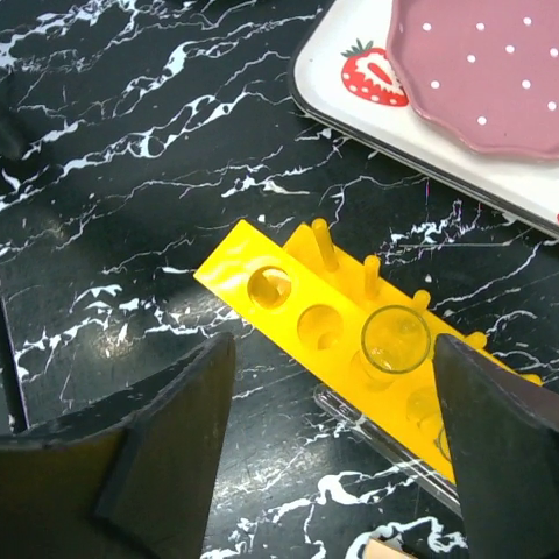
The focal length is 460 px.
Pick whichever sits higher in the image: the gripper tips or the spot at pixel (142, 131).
The spot at pixel (142, 131).
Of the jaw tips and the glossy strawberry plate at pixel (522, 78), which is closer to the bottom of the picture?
The jaw tips.
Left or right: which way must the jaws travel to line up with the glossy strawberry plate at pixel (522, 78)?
Right.
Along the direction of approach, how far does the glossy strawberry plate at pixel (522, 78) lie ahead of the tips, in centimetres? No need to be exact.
About 25 cm.
